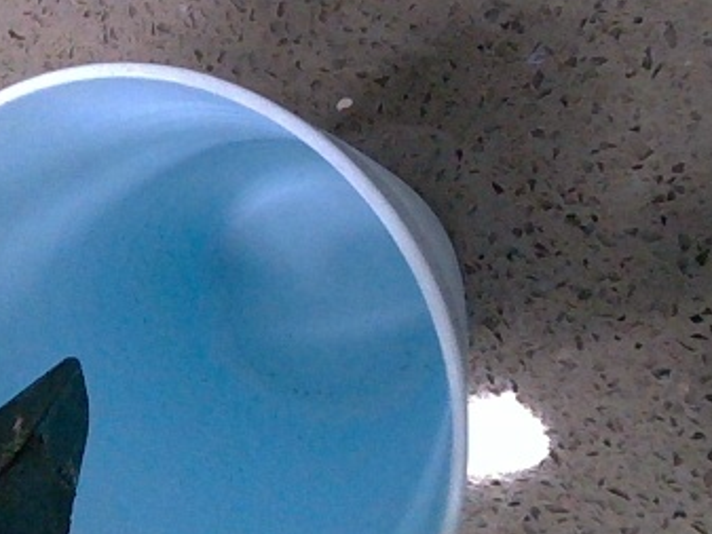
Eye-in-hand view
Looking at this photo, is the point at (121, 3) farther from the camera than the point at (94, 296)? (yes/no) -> Yes
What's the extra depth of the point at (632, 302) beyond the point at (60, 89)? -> Approximately 6.7cm
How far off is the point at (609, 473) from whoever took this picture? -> Approximately 16.5cm
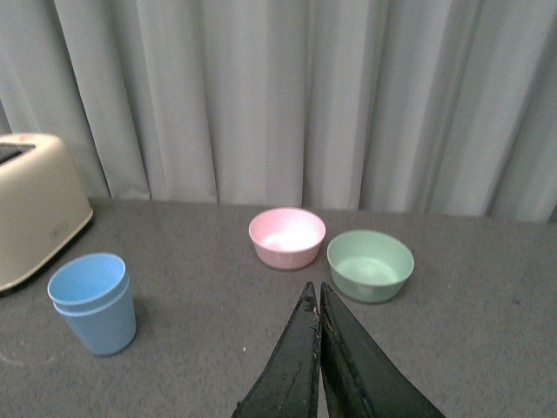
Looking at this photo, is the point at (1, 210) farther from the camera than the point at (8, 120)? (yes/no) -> No
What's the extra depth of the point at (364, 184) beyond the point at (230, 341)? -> Approximately 27.3cm
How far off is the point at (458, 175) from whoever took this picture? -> Approximately 66.5cm
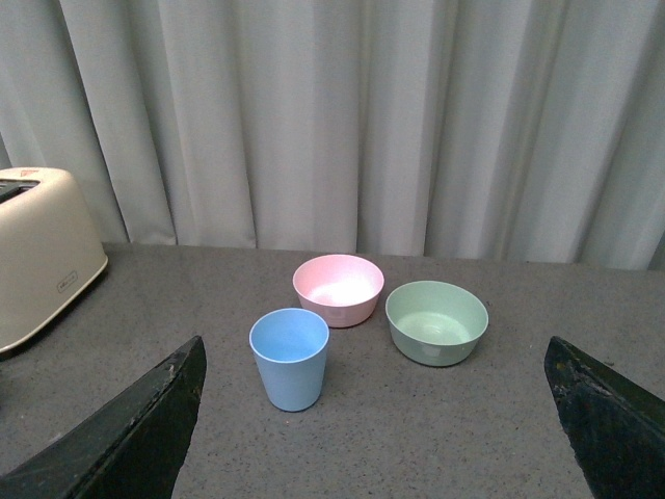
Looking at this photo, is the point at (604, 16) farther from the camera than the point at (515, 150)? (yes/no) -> No
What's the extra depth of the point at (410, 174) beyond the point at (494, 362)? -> Approximately 14.1cm
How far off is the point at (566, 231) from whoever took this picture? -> Approximately 66.0cm
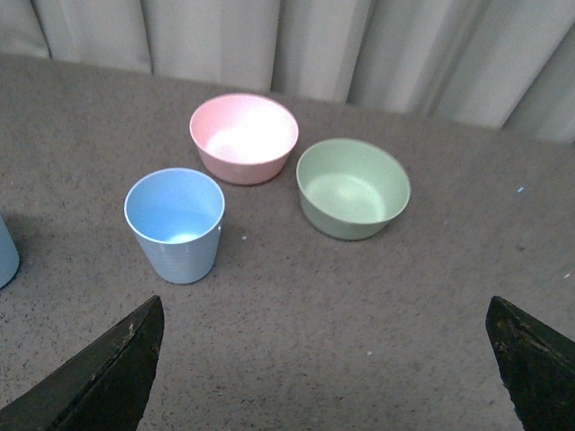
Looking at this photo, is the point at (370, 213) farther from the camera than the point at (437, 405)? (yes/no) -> Yes
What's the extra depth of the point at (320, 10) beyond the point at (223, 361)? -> Approximately 16.9cm
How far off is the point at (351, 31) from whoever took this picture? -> Approximately 49.6cm
